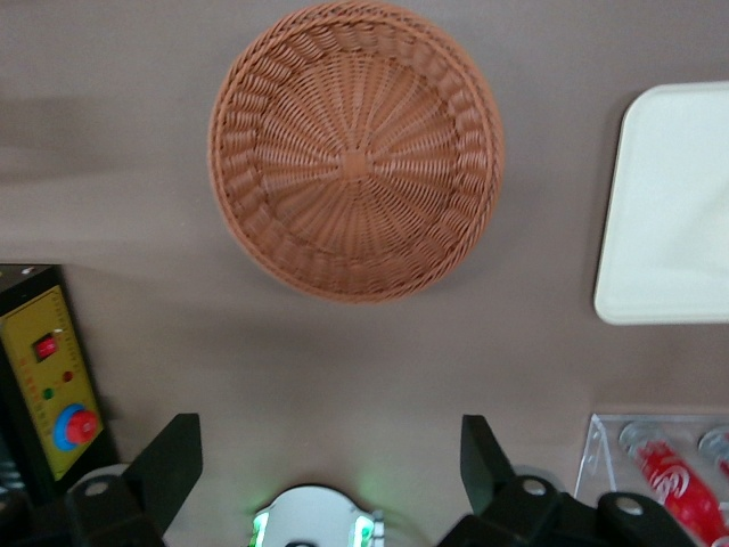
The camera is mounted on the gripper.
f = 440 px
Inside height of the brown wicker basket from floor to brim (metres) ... 0.047 m
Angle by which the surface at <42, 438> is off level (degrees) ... 81 deg
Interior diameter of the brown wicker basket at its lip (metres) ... 0.273 m
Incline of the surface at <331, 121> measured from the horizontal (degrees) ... 2 deg
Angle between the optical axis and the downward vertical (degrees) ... 22 deg
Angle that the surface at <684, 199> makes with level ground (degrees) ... 0 deg
